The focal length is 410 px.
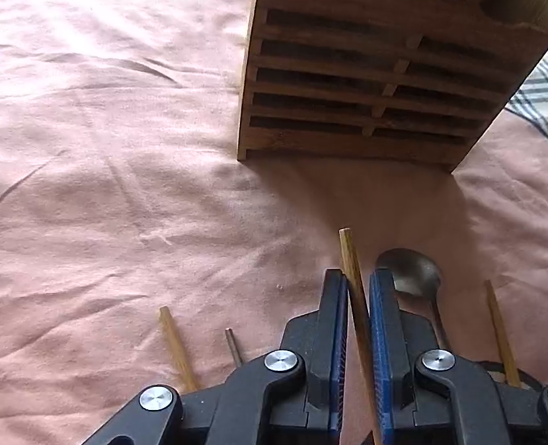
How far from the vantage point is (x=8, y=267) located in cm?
17.8

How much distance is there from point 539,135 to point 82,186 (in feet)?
1.097

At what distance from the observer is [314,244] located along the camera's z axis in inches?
8.27

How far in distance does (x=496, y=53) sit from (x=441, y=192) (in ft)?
0.338

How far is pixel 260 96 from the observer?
0.192 metres

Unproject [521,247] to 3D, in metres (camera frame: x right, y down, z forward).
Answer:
(0.152, 0.019, 0.224)

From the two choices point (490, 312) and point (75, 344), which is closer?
point (75, 344)

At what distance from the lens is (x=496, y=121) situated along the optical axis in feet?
0.927

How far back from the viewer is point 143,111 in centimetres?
24.1

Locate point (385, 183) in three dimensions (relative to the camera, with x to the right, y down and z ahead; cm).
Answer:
(6.5, -2.3, 23.5)

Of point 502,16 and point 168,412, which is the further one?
point 502,16

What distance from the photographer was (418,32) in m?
0.148

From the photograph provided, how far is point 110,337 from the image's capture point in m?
0.172

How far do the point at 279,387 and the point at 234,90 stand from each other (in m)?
0.224

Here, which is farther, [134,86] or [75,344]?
[134,86]

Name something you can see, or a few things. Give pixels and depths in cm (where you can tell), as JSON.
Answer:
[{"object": "metal spoon", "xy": [412, 272], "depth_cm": 20.7}, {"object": "wooden utensil holder", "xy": [385, 70], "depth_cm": 16.9}, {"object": "pink tablecloth", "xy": [88, 123], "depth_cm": 23.0}, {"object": "single wooden chopstick", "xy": [352, 255]}]

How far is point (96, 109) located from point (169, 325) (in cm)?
14.3

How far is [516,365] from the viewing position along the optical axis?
18.4 cm
